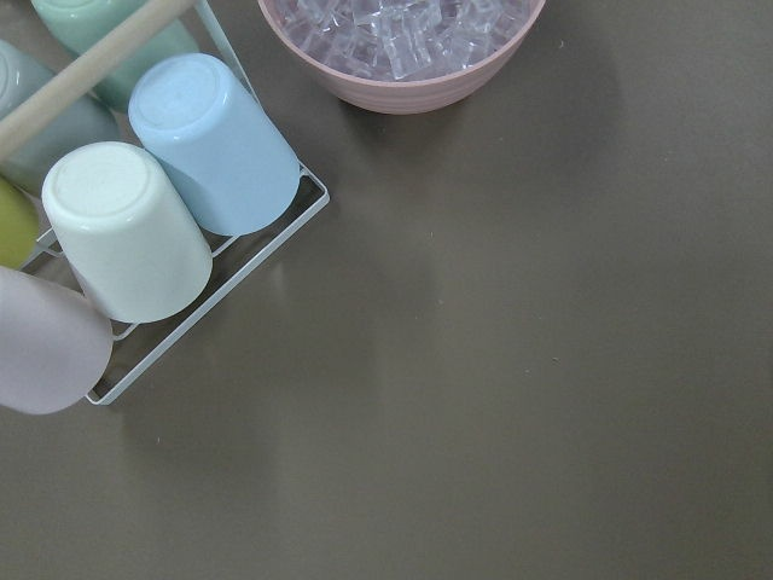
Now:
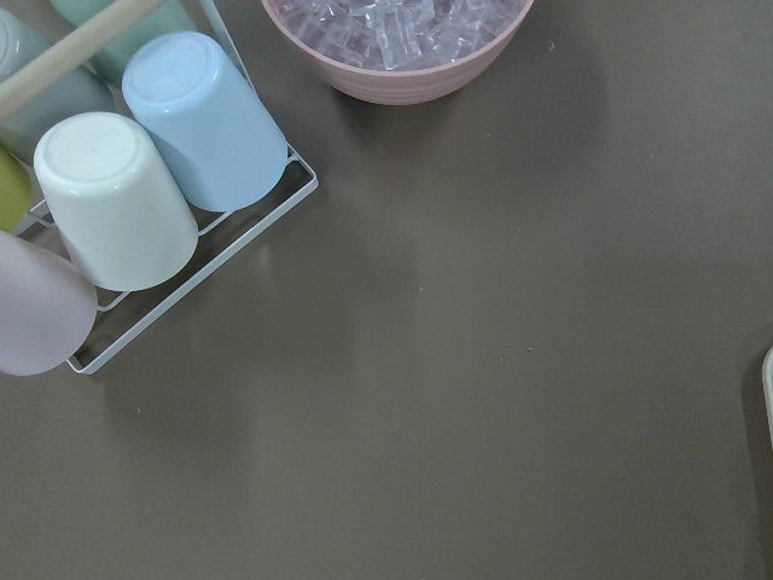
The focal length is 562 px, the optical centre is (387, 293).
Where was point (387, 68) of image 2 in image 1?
[396, 77]
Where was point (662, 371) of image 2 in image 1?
[693, 375]
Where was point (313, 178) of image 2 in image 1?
[324, 193]
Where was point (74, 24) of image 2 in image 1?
[74, 51]
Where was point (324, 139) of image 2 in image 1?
[333, 152]
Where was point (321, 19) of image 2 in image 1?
[325, 30]
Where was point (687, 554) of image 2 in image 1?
[728, 562]
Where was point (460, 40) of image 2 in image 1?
[471, 45]
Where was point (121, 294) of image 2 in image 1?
[136, 323]
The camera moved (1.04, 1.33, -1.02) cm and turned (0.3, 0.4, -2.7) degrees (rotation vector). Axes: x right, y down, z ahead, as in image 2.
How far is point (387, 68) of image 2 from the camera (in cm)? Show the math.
Same point in image 1: (396, 77)
Lens distortion: small
Corrected for the turn = (396, 77) rotated by (-0.3, -0.4, 2.7) degrees = (402, 81)
Parallax in x = 402 - 387 = 15 px
Pixels from centre = 402 - 387 = 15 px
Depth = (focal length · move right - pixels from centre · move ahead) / parallax = (562 · 1.04 - 15 · (-1.02)) / 15 = (584.48 - (-15.3)) / 15 = 599.78 / 15 = 40.0 cm
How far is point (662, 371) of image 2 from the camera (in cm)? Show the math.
Same point in image 1: (693, 375)
Lens distortion: small
Corrected for the turn = (693, 375) rotated by (-0.3, -0.4, 2.7) degrees = (684, 392)
Parallax in x = 684 - 662 = 22 px
Pixels from centre = 684 - 387 = 297 px
Depth = (focal length · move right - pixels from centre · move ahead) / parallax = (562 · 1.04 - 297 · (-1.02)) / 22 = (584.48 - (-302.94)) / 22 = 887.42 / 22 = 40.3 cm
